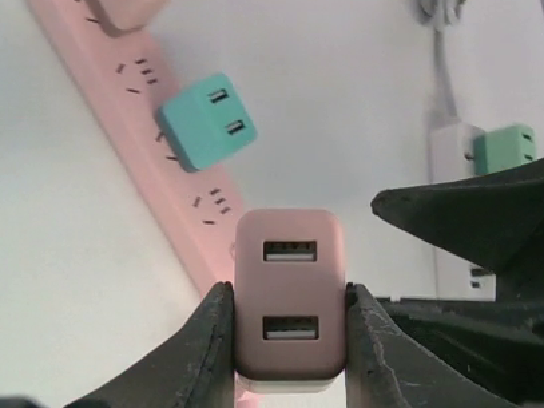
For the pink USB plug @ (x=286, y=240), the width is 24 millimeters.
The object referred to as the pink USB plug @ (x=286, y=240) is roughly 41 millimeters long.
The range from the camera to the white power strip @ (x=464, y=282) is 486 millimeters.
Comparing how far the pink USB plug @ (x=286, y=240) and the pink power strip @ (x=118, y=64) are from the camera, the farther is the pink power strip.
